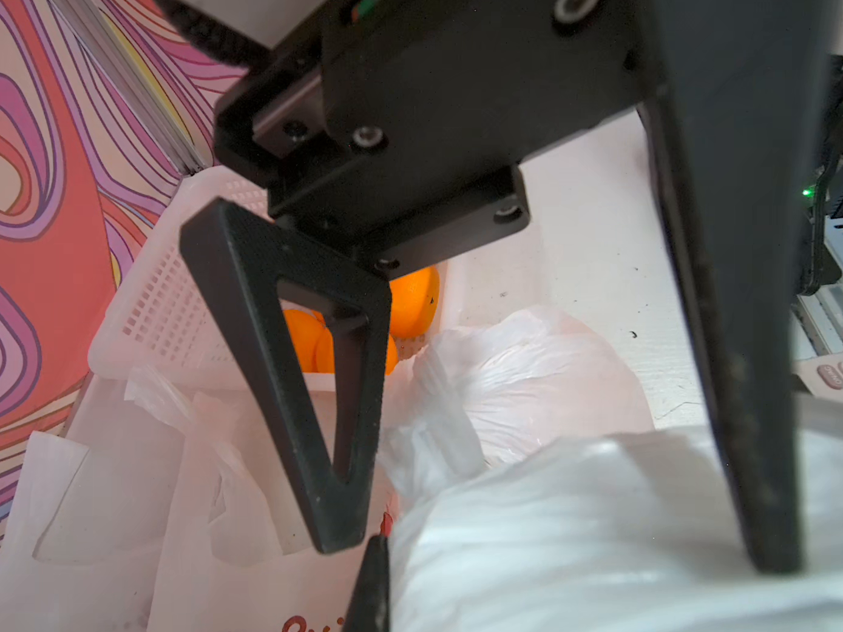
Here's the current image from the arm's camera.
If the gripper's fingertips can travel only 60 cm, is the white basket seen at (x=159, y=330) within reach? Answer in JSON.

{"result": true}

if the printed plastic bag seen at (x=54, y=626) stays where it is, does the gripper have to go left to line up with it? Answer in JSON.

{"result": true}

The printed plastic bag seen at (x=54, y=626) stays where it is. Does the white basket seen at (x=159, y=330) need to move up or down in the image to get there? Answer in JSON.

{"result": "down"}

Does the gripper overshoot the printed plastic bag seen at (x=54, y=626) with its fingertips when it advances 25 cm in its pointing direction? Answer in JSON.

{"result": true}

